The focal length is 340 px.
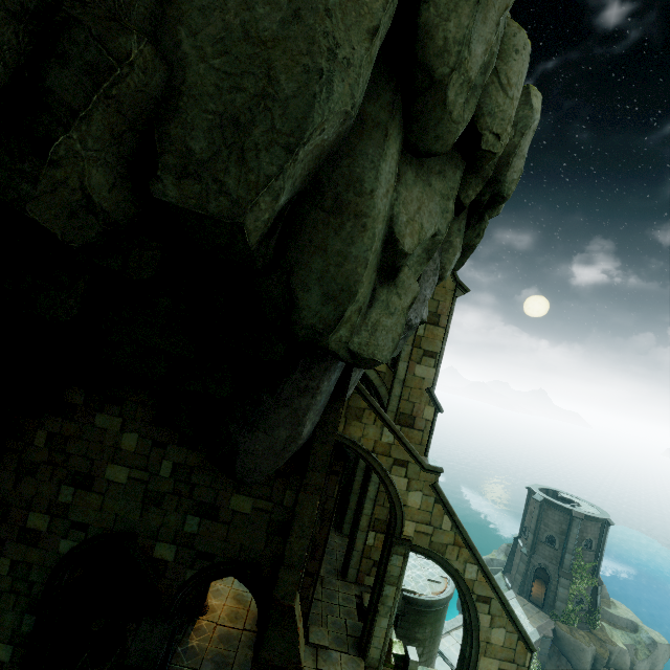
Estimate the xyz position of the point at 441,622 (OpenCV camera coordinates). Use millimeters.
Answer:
(5590, 15119, 17625)

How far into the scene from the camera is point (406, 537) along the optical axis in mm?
12555

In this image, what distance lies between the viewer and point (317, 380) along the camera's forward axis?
7.66 meters

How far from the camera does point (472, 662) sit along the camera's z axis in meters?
12.5

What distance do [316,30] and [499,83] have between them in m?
4.86

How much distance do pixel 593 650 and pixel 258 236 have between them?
142ft

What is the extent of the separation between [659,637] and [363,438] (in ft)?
141

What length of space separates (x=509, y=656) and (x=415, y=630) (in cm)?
572

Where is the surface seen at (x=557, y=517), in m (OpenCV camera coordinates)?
(21.58, 17.72, 32.50)

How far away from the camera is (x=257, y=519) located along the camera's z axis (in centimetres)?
856

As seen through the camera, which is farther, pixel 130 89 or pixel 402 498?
pixel 402 498

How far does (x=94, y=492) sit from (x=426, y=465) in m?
10.3

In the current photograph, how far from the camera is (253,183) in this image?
485 cm

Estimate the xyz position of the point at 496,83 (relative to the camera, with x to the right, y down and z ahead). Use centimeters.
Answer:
(351, -546, 726)

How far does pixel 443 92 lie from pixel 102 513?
12.1 m

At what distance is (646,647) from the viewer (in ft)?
101

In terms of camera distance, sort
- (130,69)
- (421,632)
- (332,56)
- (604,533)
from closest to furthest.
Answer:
(130,69)
(332,56)
(421,632)
(604,533)

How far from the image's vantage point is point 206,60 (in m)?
4.63

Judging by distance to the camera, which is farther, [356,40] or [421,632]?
[421,632]

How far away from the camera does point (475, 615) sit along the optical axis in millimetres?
12570

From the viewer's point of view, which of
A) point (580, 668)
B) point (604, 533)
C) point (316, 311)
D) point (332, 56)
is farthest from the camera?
point (604, 533)

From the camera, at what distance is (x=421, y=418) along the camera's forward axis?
17.0 meters
